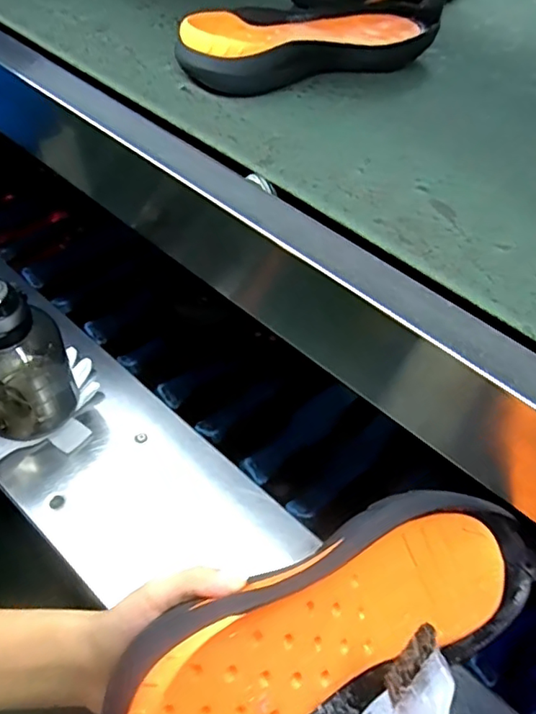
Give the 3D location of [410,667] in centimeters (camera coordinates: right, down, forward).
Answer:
(7.4, 16.1, 27.4)

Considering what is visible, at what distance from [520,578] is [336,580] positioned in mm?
167

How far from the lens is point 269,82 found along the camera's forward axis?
538mm

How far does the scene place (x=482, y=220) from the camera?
0.440 m

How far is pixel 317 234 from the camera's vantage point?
40.8 cm

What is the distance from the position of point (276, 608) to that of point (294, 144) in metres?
0.383

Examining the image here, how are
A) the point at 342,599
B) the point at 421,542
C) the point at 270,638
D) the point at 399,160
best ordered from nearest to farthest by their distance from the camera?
the point at 270,638 < the point at 342,599 < the point at 421,542 < the point at 399,160

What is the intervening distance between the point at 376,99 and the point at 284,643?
49.7cm

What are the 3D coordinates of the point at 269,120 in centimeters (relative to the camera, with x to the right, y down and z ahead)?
(0.1, -21.9, 51.6)

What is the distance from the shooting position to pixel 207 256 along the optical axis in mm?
760

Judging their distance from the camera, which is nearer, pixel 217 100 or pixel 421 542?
pixel 421 542

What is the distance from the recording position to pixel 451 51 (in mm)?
625

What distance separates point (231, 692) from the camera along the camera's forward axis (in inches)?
10.83

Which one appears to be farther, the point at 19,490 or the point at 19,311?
the point at 19,490

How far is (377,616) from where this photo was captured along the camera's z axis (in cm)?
33.3

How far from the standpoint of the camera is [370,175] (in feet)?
1.545

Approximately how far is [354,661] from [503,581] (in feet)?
0.446

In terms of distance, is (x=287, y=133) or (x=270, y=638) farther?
(x=287, y=133)

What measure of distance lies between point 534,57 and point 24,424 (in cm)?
76.9

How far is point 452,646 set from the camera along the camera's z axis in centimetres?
35.8

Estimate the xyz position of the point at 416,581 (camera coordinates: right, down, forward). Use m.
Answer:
(0.098, 0.149, 0.353)

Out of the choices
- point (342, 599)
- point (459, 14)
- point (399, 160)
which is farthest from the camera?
point (459, 14)

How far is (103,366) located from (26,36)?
42.0 cm
